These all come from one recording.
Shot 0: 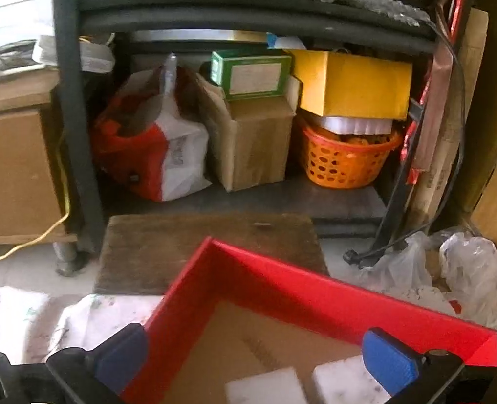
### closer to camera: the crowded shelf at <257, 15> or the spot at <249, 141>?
crowded shelf at <257, 15>

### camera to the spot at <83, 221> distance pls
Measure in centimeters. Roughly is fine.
60

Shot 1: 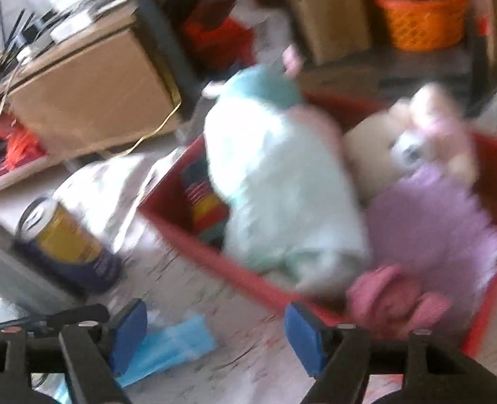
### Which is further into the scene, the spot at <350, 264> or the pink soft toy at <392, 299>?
spot at <350, 264>

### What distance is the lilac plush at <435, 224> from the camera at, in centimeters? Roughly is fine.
21

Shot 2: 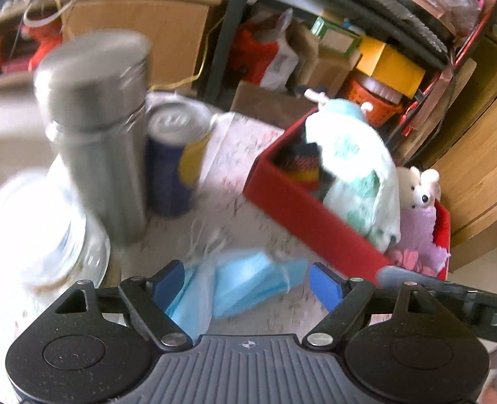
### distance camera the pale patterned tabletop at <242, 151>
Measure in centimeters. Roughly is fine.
33

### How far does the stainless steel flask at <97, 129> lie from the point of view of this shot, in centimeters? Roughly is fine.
10

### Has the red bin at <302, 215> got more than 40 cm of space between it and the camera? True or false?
False.

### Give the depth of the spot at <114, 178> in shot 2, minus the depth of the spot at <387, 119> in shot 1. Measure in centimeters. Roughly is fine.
-11

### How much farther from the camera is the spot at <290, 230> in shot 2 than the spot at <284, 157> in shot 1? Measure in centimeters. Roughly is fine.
5

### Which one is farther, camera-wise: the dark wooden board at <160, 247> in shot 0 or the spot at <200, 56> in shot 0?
spot at <200, 56> in shot 0

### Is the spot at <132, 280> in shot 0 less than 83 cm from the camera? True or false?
True.

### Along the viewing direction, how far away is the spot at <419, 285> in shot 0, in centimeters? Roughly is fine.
57

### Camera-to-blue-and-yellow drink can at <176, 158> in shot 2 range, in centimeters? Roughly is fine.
17

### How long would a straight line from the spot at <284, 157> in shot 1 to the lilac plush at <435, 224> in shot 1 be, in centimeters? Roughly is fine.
11

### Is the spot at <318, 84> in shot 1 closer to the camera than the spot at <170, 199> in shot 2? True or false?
False.

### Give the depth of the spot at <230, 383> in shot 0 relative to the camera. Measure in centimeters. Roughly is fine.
26

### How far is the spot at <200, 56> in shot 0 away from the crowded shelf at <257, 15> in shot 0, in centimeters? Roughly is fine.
24

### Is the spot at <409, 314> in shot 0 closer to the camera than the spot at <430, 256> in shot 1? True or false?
False.

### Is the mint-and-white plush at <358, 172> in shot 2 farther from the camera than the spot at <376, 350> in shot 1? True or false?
True.

